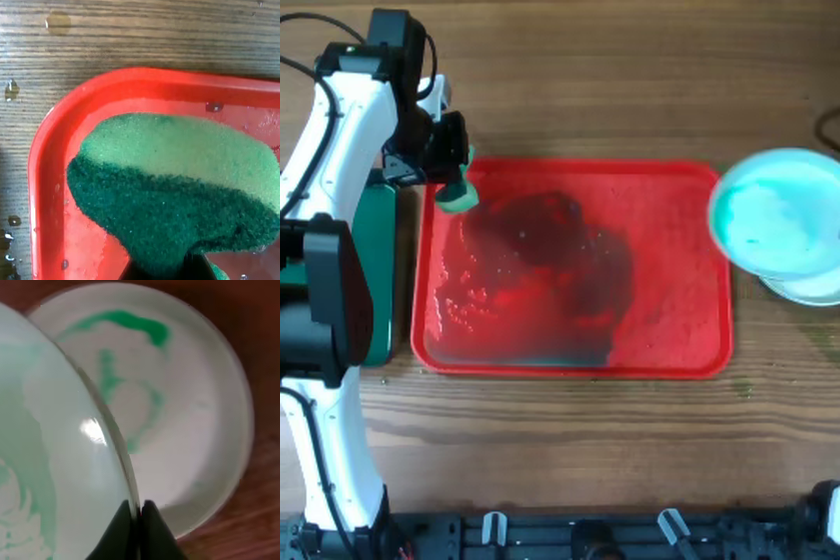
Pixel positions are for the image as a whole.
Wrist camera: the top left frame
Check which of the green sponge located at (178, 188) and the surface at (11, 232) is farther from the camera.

The surface at (11, 232)

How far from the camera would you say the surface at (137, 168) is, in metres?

0.069 metres

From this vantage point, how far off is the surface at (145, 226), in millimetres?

70 millimetres

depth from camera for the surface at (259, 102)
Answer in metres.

0.141 metres

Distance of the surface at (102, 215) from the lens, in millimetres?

74 millimetres

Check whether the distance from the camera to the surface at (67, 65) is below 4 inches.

No

